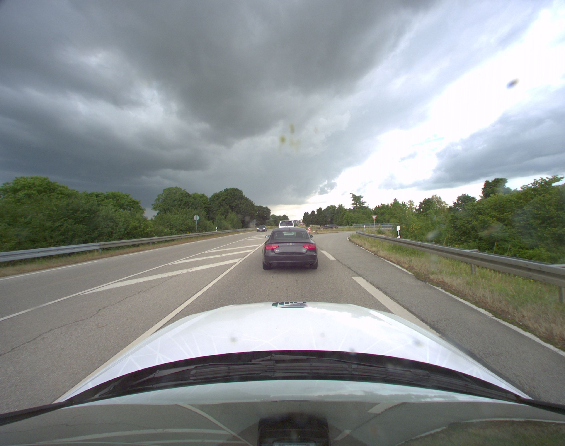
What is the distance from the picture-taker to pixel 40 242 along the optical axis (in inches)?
402

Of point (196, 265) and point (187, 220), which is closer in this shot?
point (196, 265)

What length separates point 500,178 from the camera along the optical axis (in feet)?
67.3

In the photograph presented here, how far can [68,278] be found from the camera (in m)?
6.28

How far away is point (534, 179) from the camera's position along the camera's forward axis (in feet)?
42.5

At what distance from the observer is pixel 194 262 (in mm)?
8559

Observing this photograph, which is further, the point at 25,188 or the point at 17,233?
the point at 25,188

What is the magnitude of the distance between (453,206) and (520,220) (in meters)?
54.7

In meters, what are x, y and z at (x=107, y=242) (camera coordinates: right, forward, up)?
(-10.90, 12.87, -1.26)

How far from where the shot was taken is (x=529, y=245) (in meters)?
11.9

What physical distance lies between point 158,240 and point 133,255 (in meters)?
4.70

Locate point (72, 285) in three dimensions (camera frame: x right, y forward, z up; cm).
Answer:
(-553, 546, -163)

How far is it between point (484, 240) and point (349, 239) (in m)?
9.55

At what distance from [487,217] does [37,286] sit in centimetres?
2173

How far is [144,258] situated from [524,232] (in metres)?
21.5

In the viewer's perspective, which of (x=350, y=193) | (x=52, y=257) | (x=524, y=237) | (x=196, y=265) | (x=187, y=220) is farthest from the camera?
(x=350, y=193)

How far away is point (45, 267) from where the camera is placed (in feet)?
25.8

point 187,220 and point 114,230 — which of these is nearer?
point 114,230

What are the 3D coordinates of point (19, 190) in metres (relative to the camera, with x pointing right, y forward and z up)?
(-34.11, 26.99, 3.94)

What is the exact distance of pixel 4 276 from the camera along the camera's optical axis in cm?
676

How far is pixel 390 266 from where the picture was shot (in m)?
7.16

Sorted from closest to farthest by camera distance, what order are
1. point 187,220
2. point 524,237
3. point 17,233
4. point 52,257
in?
point 17,233, point 52,257, point 524,237, point 187,220

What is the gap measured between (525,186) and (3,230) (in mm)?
26953
